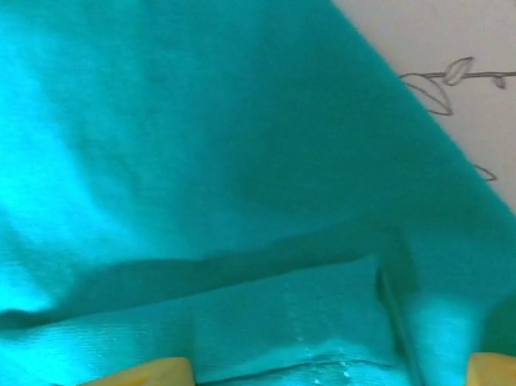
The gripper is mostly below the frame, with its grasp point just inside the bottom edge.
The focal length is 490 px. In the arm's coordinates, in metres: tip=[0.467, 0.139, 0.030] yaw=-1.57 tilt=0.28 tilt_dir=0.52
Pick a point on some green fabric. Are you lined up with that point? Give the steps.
Green fabric: pixel (177, 164)
Spot straight below the gripper: (334, 359)
Gap right in the image ≈ -0.031 m
Gap up in the image ≈ 0.040 m
Image right, in the arm's axes = (cos(yaw), sin(yaw)) = (cos(-1.57), sin(-1.57)) = (0.001, -1.000)
Image up, in the arm's axes = (-sin(yaw), cos(yaw)) = (1.000, 0.001)
Move = gap right · image right + gap up · image up = -0.031 · (0.001, -1.000) + 0.040 · (1.000, 0.001) = (0.040, 0.031) m
New position = tip + move = (0.467, 0.139) + (0.040, 0.031) = (0.507, 0.170) m
Distance to move = √(0.040² + 0.031²) = 0.051 m
Lined up (within 0.02 m)? 0.051 ≥ 0.02, so no
